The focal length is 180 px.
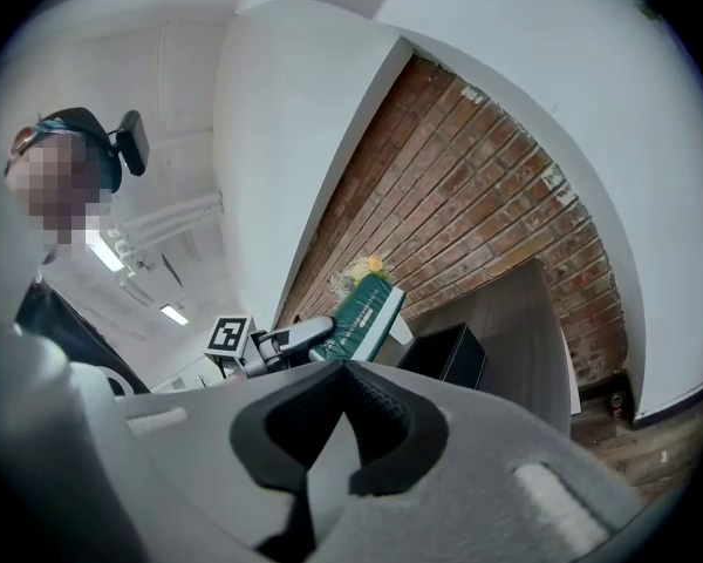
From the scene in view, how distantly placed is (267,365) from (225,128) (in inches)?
67.65

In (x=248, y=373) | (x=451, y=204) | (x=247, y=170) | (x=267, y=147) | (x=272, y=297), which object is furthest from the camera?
(x=272, y=297)

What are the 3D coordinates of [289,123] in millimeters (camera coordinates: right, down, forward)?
(-248, -649, 555)

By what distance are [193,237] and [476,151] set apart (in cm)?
311.3

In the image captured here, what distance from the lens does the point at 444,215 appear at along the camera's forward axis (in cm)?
51.4

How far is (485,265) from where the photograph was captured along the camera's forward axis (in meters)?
0.495

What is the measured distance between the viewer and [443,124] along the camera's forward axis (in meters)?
0.376

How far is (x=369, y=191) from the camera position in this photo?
64.8 cm

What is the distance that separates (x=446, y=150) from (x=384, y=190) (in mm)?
254

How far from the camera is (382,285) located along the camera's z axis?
10.40 inches

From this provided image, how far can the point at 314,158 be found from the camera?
575mm

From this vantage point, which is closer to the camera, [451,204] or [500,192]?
[500,192]

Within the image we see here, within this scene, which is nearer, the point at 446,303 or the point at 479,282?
the point at 479,282

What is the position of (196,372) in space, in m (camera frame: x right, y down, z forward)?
(-3.743, 2.254, 3.181)

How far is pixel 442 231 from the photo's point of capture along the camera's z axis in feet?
1.786

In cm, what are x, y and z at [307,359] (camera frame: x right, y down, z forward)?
(-5.7, 10.4, 22.0)

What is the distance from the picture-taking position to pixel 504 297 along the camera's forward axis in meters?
0.383

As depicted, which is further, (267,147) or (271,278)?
(271,278)

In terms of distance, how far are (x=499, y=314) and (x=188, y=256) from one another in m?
3.445

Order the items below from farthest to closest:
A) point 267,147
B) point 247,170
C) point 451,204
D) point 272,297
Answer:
point 272,297, point 247,170, point 267,147, point 451,204

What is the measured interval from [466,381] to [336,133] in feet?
2.341

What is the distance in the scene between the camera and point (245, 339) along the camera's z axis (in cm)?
20.0

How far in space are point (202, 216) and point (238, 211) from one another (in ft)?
2.165
